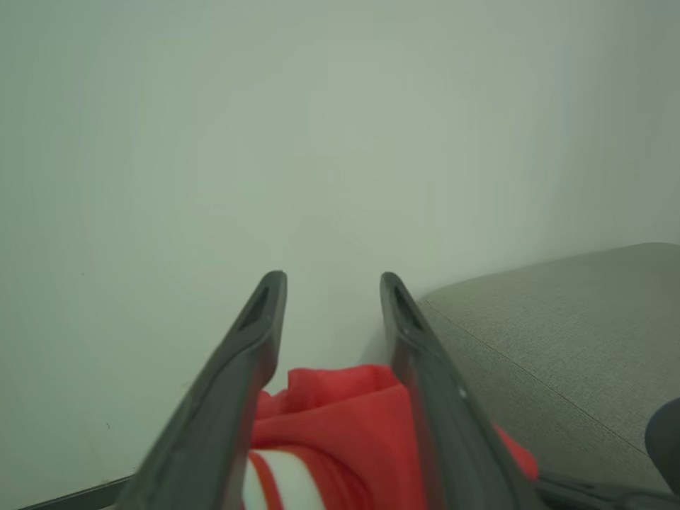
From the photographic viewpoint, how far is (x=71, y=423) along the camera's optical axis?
0.484 m

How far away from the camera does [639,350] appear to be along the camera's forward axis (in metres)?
0.478

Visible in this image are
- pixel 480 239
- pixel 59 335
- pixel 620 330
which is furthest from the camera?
pixel 480 239

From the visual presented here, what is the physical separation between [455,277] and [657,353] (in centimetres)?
35.0

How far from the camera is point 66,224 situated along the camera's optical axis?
396 mm

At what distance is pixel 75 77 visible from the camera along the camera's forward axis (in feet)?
1.159

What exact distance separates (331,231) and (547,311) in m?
0.385

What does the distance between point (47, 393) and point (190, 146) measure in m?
0.403

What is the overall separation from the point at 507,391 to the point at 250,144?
489 millimetres

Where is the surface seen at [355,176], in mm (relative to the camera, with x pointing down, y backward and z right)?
(-123, -553, 25)

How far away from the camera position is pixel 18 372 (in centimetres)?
42.4

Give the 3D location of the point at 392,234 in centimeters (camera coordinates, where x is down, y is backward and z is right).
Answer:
(-3.6, -63.0, 9.6)

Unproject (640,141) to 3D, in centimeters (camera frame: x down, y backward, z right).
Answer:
(-28.7, -86.7, 75.6)

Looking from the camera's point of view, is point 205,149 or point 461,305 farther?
point 461,305

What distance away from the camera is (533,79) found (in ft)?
2.099

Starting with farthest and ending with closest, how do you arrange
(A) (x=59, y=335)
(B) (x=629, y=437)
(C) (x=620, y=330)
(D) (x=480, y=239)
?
(D) (x=480, y=239)
(C) (x=620, y=330)
(A) (x=59, y=335)
(B) (x=629, y=437)

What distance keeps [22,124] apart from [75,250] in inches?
5.82

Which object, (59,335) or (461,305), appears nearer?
(59,335)

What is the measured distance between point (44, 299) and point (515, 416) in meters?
0.635

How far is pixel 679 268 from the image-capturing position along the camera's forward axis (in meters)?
0.785

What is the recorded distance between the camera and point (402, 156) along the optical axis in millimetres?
578

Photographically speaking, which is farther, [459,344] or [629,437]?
[459,344]

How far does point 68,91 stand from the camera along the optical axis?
35.4 centimetres
